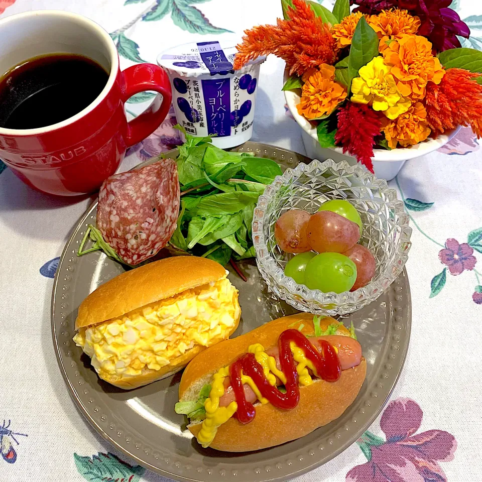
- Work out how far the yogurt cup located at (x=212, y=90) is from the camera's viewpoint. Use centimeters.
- 43.6 centimeters
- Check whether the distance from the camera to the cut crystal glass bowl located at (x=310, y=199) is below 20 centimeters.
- no
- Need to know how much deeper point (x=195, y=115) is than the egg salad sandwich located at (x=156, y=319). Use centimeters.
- 6.6 centimeters
